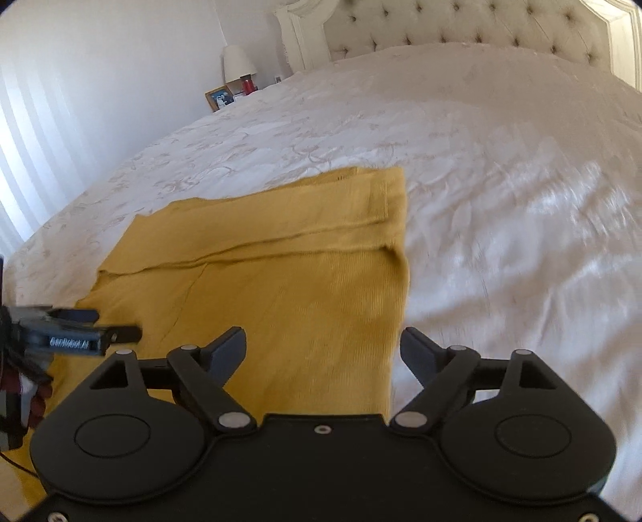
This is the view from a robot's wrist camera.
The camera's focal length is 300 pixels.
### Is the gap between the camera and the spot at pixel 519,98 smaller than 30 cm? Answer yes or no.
no

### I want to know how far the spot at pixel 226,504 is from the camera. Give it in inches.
approximately 1.3 in

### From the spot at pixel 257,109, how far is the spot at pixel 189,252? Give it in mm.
approximately 724 mm

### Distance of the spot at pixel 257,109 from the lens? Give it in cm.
approximately 84.8 cm

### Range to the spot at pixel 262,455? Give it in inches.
approximately 1.8 in

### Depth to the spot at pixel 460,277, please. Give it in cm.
approximately 20.6 cm

